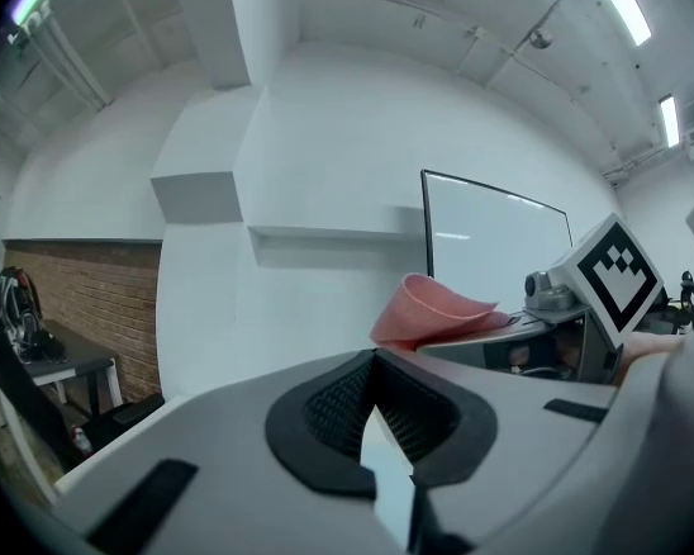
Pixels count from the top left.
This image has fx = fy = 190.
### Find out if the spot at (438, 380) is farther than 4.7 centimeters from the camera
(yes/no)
yes

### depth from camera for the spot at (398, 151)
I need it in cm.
84.1 centimeters

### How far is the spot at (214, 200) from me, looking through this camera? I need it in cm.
63.4 centimeters

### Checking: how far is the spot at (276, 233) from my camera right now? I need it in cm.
84.2 centimeters

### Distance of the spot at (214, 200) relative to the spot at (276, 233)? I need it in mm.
296 millimeters

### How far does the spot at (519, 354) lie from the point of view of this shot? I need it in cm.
9.0 centimeters

